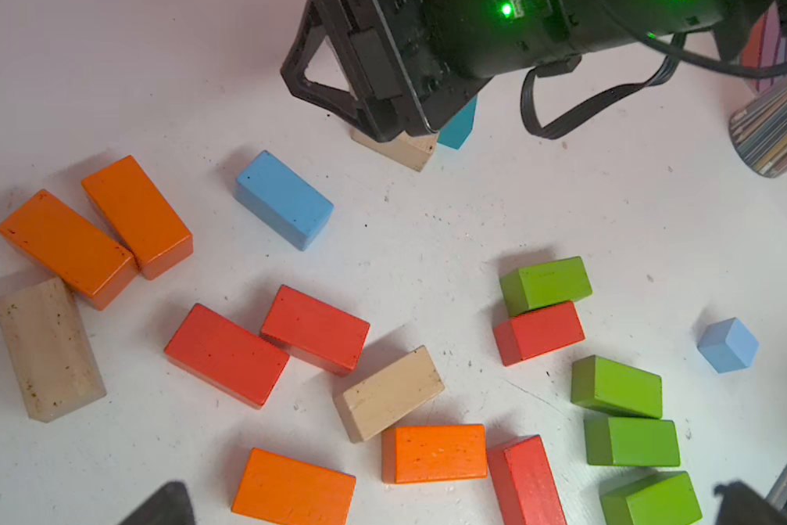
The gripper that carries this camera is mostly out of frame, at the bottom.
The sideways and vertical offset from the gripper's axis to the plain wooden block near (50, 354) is 197 mm to the left and 88 mm down.
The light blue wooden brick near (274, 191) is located 277 mm from the end effector's fingertips.
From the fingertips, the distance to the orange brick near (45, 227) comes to 284 mm.
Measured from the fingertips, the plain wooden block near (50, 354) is 257 mm away.
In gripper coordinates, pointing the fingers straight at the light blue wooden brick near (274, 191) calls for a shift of 112 mm to the left and 54 mm down.
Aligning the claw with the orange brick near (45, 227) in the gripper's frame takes 213 mm to the left and 44 mm down.
